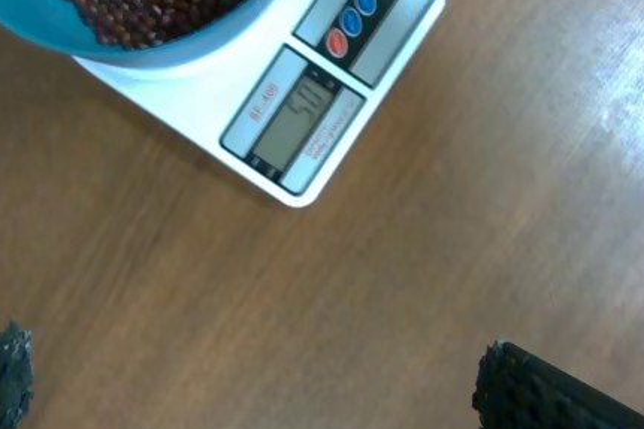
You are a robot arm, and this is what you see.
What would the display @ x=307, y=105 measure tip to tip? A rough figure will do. 2 in.
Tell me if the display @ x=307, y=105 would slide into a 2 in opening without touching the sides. Yes.
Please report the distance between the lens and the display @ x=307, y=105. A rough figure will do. 11 in.
